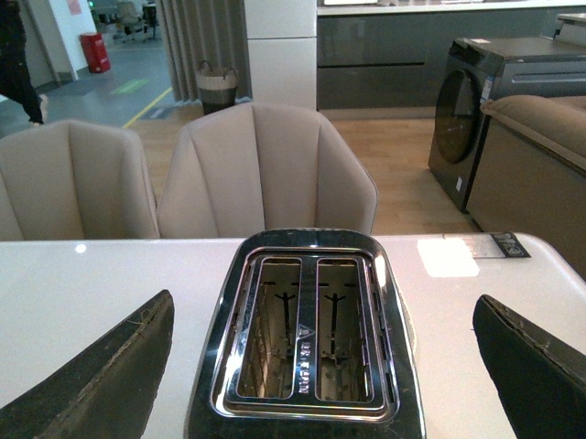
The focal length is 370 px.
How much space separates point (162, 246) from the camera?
71.0 cm

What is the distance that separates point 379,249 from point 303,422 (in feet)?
0.619

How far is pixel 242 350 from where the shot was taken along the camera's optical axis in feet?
0.888

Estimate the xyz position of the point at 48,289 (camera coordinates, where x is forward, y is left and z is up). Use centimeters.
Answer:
(61.6, 41.7, -11.3)

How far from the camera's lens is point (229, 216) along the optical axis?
876 mm

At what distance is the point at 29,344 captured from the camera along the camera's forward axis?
52.1cm

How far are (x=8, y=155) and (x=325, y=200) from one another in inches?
28.38

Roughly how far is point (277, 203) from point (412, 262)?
0.384 metres

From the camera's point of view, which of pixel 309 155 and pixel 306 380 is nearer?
pixel 306 380

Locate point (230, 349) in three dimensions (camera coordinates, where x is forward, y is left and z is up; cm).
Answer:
(27.1, 4.7, -9.4)

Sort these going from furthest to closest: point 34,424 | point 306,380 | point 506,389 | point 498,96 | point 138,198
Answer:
1. point 498,96
2. point 138,198
3. point 306,380
4. point 506,389
5. point 34,424

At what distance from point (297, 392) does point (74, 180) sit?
81.5 centimetres

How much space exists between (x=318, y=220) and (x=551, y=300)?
20.07 inches

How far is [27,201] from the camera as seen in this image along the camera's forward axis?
0.828m

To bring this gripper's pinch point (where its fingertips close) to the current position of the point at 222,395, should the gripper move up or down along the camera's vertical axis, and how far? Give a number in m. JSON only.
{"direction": "down", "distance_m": 0.090}

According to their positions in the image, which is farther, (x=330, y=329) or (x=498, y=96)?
(x=498, y=96)

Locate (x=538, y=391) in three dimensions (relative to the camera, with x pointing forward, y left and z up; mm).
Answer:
(77, -53, -36)

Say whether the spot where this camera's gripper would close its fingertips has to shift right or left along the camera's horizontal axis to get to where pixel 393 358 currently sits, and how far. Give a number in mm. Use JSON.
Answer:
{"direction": "right", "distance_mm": 62}

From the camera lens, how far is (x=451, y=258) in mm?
649

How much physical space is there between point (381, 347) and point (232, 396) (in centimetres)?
11.2

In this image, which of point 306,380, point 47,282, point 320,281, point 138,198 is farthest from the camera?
point 138,198

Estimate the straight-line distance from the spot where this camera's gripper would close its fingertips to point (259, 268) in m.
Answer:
0.251

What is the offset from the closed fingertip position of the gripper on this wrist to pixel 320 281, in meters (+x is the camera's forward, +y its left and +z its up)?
(0.262, -0.019, -0.035)

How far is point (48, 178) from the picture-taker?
32.46 inches

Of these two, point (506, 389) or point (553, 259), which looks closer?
point (506, 389)

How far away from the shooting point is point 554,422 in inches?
2.91

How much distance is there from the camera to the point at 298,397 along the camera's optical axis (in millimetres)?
232
